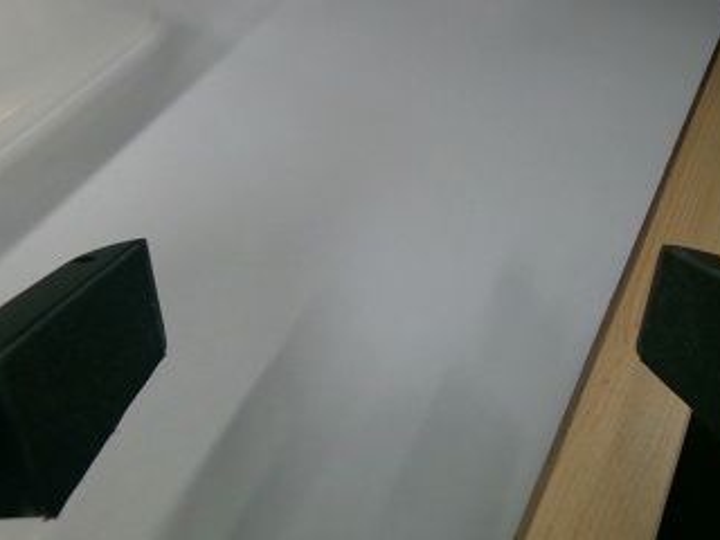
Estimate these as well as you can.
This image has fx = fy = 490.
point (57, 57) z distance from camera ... 17 cm.
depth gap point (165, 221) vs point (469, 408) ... 3 cm.
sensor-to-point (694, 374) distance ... 8 cm.
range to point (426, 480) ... 12 cm.
